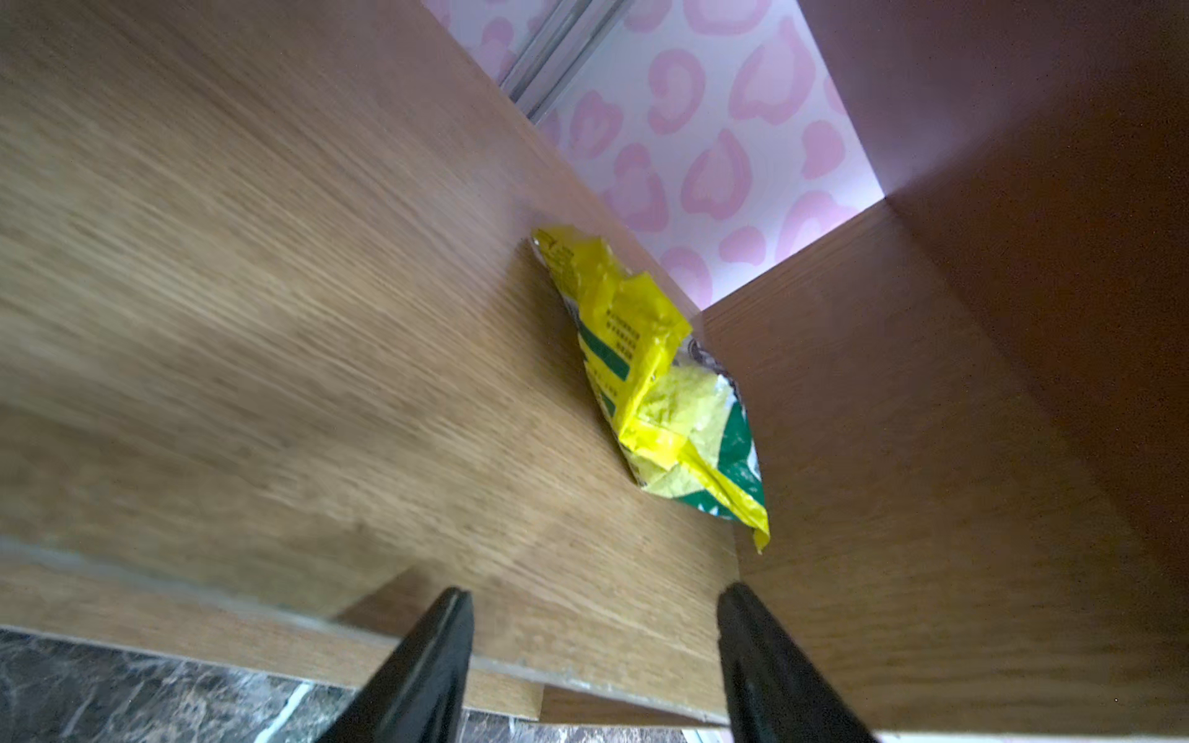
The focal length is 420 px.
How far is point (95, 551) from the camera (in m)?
0.071
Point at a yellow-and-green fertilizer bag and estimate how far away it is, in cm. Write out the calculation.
Pixel: (670, 404)
Edges: (585, 235), (729, 518)
Span in pixels = sqrt((729 - 585)**2 + (518 - 235)**2) = 318 px
Actual span ~ 12.5 cm
Depth = focal length * actual span / span in pixels = 420 * 12.5 / 318 = 16.5 cm
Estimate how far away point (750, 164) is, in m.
0.343
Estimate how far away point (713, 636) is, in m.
0.185
